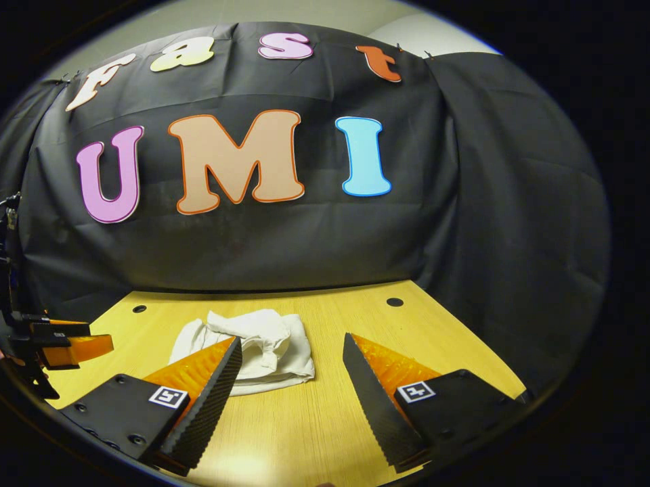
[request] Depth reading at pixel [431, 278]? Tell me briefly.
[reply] 78.1 centimeters or so.
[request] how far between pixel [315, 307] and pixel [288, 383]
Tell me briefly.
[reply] 31.3 centimeters or so.
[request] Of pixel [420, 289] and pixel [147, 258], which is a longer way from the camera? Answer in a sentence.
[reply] The farther one is pixel [420, 289].
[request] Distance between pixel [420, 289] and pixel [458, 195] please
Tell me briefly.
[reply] Around 43.9 centimeters.
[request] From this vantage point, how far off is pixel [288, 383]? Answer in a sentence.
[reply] I'd say 33.4 centimeters.
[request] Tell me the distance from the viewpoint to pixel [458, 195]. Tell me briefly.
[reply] About 71.9 centimeters from the camera.
